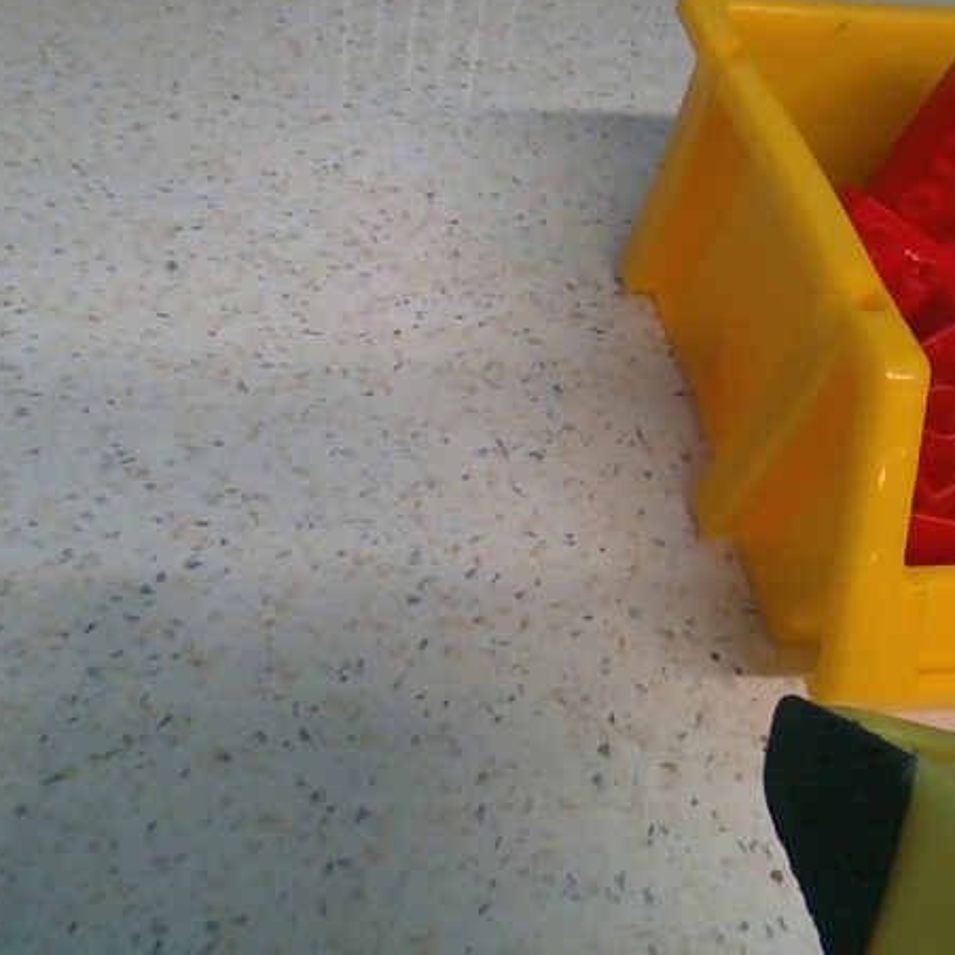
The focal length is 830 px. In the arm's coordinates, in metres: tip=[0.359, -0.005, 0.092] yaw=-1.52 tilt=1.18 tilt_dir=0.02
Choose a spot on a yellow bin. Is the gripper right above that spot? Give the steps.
Yellow bin: pixel (784, 341)
Going straight down, the gripper lands at: (347, 903)
Offset right in the image ≈ 0.093 m
Offset up in the image ≈ 0.101 m
Image right, in the arm's axes = (cos(yaw), sin(yaw)) = (cos(-1.52), sin(-1.52)) = (0.051, -0.999)
Image up, in the arm's axes = (-sin(yaw), cos(yaw)) = (0.999, 0.051)
Move = offset right × image right + offset up × image up = 0.093 × (0.051, -0.999) + 0.101 × (0.999, 0.051) = (0.106, -0.088) m
Target = tip + move = (0.359, -0.005) + (0.106, -0.088) = (0.465, -0.093) m
Length of the move = √(0.106² + (-0.088)²) = 0.138 m
Lined up (within 0.02 m)? 0.138 ≥ 0.02, so no
